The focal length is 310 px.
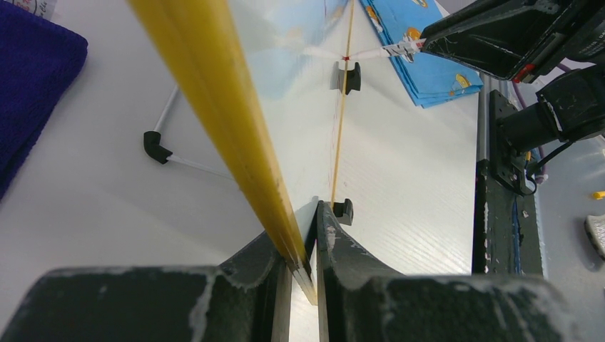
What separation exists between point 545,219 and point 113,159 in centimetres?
57.8

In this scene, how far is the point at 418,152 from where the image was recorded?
0.379 metres

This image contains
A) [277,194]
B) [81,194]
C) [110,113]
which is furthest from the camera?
[110,113]

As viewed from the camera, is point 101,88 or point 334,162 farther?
point 334,162

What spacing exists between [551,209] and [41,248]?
64.2 cm

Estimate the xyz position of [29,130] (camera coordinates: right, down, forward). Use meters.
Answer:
(-0.169, -0.025, 0.185)

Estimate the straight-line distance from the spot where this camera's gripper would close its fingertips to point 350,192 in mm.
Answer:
158

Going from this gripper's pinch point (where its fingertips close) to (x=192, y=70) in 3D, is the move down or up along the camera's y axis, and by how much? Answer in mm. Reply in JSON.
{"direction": "up", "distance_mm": 32}

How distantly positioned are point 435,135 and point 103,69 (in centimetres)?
37.4

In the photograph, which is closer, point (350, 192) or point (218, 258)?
point (218, 258)

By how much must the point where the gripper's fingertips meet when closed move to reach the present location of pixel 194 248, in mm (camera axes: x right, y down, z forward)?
(-76, 34, 63)

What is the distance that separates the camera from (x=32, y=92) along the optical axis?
0.191 metres

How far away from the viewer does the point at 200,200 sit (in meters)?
0.226

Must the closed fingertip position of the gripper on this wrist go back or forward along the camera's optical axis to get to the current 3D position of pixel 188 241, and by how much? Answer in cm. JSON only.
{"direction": "forward", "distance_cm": 6.3}

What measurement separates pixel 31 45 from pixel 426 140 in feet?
1.286

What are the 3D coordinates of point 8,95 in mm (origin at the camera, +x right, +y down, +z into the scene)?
(-180, -46, 184)

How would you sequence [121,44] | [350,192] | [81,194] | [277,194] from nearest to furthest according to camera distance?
[277,194] < [81,194] < [121,44] < [350,192]

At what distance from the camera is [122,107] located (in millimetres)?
223

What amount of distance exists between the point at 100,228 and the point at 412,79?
39.2 cm

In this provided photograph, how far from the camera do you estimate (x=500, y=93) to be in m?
0.541

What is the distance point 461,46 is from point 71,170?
0.311 m

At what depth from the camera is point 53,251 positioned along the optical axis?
0.174 metres

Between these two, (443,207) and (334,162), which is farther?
(443,207)

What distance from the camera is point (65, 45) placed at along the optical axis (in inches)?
8.16

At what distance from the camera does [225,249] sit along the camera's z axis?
22.3 cm

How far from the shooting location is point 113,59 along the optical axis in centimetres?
23.3

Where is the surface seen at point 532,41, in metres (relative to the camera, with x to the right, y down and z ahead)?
(0.182, -0.105, 0.246)
